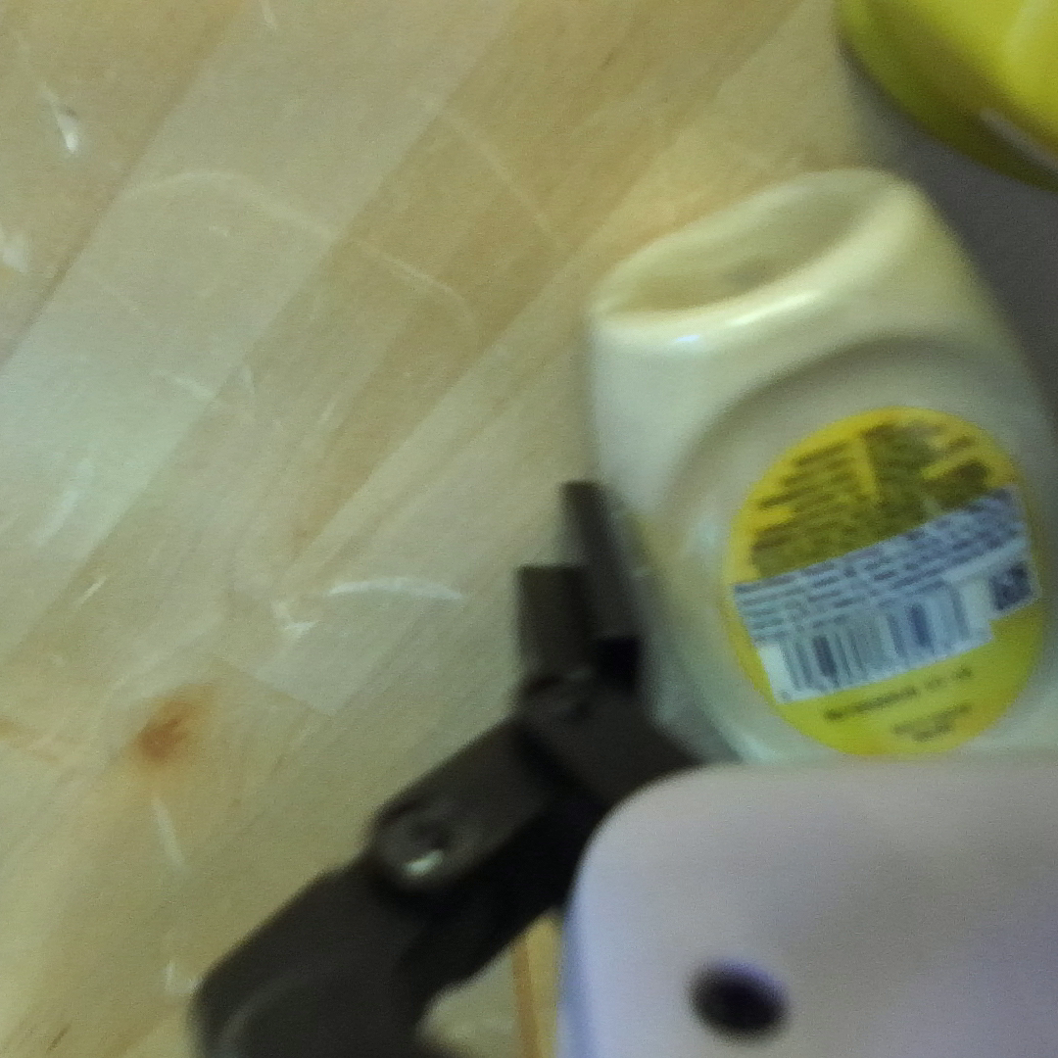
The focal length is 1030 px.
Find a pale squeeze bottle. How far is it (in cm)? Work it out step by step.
Position in the image: (658, 441)
Edges: (614, 510), (1057, 442)
Apparent size = sqrt((1057 - 614)**2 + (510 - 442)**2) = 448 px
Actual size ~ 5.8 cm
Distance from the camera = focal length * actual size / apparent size = 1030 * 5.8 / 448 = 13.3 cm
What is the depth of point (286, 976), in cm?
8.8
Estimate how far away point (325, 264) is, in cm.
15.0
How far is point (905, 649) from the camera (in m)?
0.138
